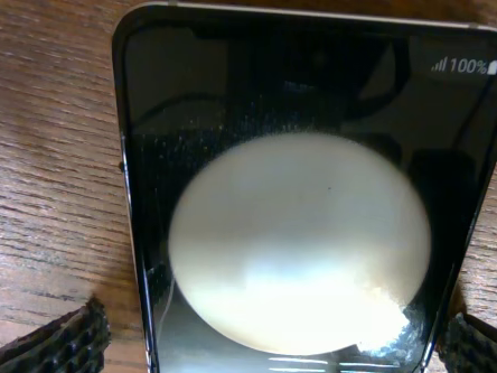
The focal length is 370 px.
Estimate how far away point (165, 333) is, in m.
0.093
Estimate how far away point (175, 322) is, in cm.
9.2
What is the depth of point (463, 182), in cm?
7.7
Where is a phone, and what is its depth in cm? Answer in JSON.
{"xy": [235, 74], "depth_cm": 6.7}
